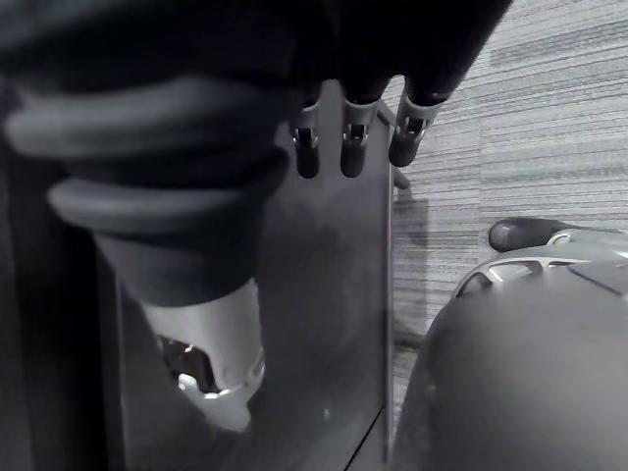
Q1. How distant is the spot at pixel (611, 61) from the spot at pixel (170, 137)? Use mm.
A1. 729 mm.

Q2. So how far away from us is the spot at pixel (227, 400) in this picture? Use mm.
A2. 83 mm.

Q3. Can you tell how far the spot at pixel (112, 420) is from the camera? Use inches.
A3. 4.0 in.

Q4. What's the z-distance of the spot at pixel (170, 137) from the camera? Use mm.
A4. 45 mm.

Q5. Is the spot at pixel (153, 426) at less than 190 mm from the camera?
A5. Yes.

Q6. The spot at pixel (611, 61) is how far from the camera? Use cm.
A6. 46.6 cm.

